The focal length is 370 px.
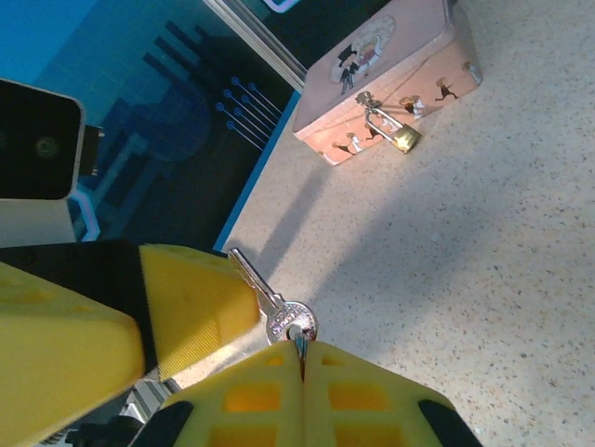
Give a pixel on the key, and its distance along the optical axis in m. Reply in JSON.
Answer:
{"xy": [270, 300], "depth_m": 0.117}

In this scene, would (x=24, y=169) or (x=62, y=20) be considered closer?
(x=24, y=169)

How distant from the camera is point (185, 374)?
583mm

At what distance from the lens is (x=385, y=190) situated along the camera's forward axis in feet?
1.505

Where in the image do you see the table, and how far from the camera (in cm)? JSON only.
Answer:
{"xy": [483, 233], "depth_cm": 33.0}

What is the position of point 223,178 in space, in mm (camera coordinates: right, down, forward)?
(-168, -109, 813)

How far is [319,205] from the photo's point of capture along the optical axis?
553 millimetres

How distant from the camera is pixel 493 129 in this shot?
1.255ft

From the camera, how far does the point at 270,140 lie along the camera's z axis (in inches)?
34.16

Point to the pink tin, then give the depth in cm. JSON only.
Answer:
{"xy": [390, 65], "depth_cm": 43.0}

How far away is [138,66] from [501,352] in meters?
0.750

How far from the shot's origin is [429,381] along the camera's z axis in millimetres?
298

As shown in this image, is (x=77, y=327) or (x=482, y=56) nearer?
(x=77, y=327)

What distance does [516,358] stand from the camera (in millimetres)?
260

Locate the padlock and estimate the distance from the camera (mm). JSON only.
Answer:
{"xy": [403, 138], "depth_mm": 453}

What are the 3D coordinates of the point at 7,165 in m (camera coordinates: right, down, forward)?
(-0.106, -0.023, 0.131)

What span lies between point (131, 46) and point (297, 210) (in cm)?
46.3

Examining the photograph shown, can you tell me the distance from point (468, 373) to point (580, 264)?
115mm

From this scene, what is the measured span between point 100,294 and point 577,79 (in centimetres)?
42.8

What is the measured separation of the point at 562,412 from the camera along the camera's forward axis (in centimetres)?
22.7

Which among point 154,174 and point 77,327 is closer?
point 77,327
